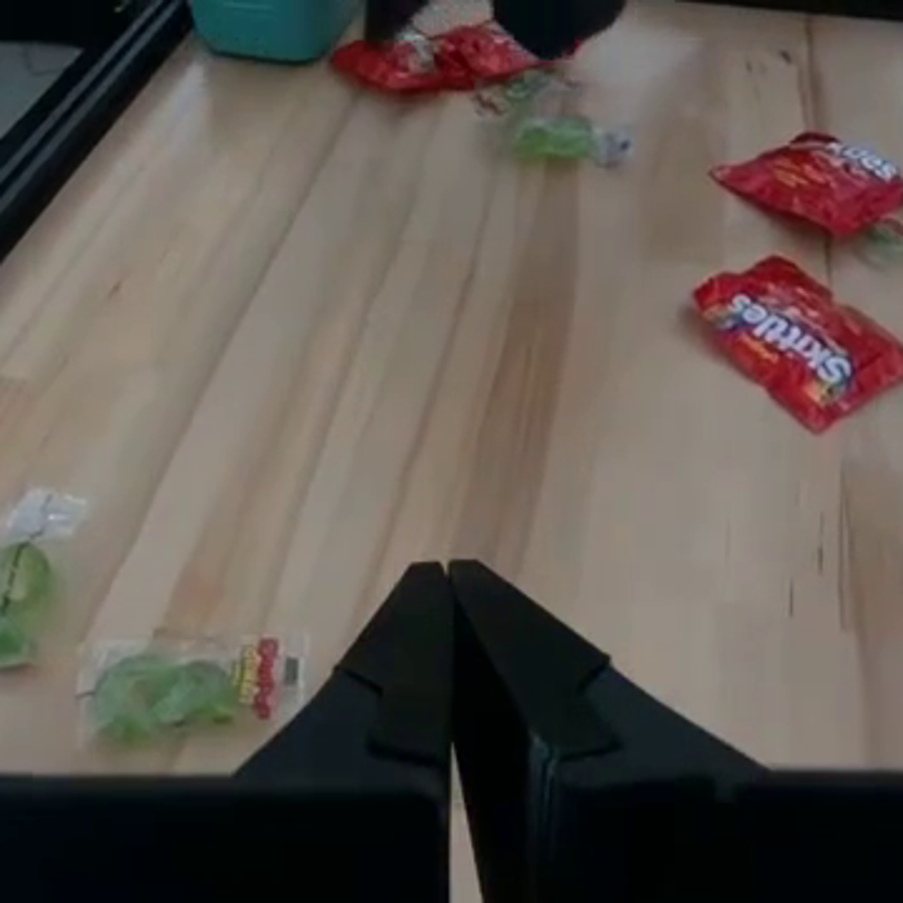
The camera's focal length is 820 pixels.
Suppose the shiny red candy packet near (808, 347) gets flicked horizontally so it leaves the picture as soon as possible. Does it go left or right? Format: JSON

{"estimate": "right"}

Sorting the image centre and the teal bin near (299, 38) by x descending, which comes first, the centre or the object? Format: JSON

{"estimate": "the centre"}

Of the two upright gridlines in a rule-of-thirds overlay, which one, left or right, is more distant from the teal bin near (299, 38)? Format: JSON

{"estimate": "right"}

